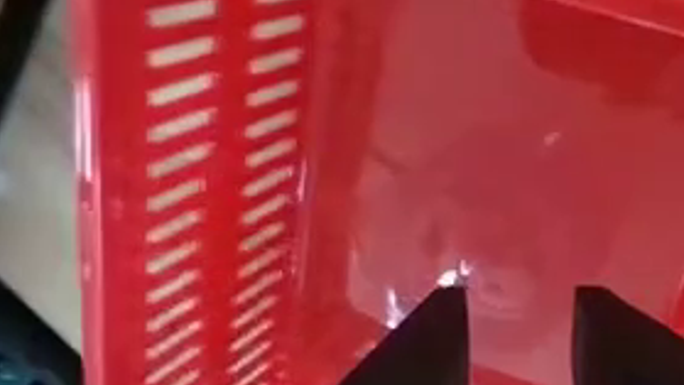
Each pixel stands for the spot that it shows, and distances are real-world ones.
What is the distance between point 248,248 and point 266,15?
5.1 cm

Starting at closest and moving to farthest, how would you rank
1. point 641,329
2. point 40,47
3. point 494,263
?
point 641,329, point 494,263, point 40,47

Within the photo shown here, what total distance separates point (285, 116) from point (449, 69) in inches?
1.42

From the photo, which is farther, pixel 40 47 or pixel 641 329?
pixel 40 47

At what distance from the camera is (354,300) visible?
0.626 feet

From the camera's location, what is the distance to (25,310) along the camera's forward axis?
26.6 centimetres

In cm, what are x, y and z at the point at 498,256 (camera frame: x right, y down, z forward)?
(3.4, 1.4, 16.7)

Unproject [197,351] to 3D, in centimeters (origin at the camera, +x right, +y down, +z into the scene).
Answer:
(-3.0, 3.4, 17.5)

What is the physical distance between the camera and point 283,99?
0.164 metres

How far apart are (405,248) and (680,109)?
2.69 inches

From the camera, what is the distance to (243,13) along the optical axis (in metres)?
0.146

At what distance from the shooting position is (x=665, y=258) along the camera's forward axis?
5.83 inches

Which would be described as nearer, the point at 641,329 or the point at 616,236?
the point at 641,329

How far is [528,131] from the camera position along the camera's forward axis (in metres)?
0.150

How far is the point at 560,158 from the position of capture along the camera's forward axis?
150 mm

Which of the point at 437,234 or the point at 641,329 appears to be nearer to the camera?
the point at 641,329

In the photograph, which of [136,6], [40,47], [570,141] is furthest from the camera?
[40,47]

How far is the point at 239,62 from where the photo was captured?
151mm

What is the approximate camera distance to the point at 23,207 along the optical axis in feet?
0.795

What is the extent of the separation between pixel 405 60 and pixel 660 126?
0.166ft

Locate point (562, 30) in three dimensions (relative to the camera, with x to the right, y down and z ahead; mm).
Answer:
(40, -29, 139)

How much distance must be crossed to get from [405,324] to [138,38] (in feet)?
0.229
